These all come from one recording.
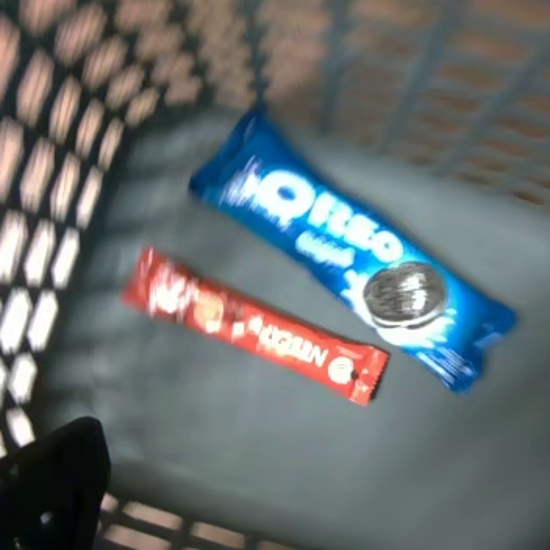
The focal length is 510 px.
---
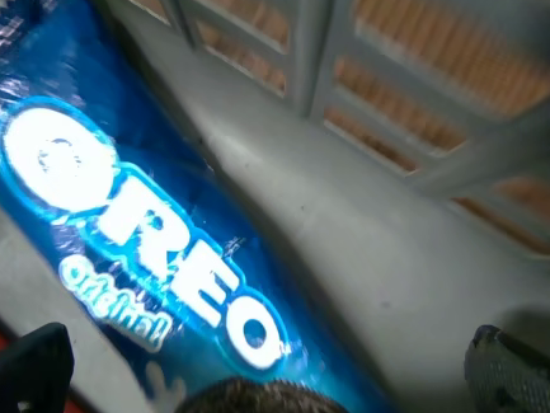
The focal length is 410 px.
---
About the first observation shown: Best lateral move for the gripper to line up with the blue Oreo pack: right.
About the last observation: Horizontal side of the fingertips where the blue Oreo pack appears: left
